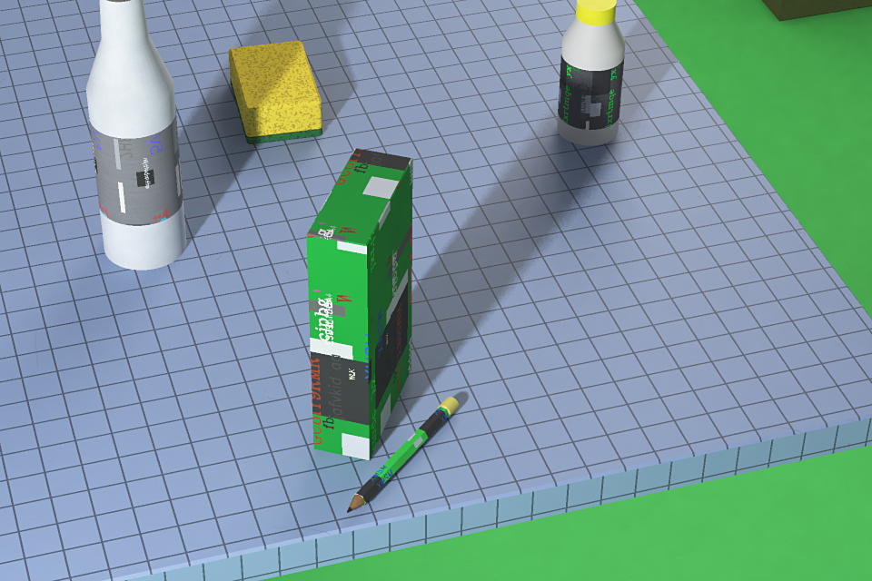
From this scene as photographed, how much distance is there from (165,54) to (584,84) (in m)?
0.364

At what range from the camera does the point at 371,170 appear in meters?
1.275

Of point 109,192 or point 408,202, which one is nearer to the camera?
point 408,202

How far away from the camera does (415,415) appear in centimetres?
136.2

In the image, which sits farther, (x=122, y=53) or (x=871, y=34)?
(x=871, y=34)

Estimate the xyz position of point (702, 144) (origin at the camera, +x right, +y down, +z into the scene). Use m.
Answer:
(0.209, -0.114, 1.610)

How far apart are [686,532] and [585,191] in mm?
871

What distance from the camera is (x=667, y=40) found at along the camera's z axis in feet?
10.350

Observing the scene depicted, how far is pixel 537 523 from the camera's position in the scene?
2347 mm

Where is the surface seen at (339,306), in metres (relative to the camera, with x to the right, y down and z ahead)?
(-0.059, 0.010, 1.252)

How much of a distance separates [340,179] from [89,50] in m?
0.511

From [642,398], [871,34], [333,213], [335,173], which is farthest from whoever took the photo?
[871,34]

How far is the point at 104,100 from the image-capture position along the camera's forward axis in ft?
4.571

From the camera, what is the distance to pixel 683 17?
10.521 feet

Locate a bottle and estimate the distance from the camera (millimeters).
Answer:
[591,74], 1565 millimeters

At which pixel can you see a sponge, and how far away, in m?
(275, 92), 1.600 m

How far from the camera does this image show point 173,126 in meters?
1.426

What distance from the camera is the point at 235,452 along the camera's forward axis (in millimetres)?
1333

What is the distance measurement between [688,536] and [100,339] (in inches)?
42.53
